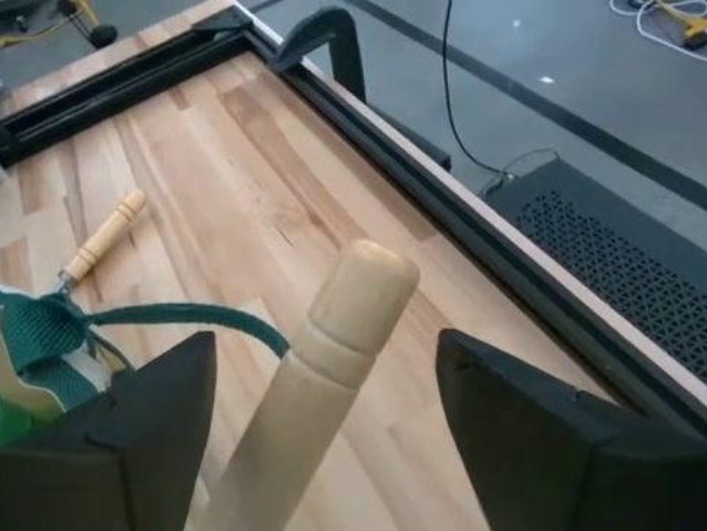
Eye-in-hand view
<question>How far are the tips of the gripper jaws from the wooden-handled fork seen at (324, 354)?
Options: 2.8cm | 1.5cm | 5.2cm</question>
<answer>1.5cm</answer>
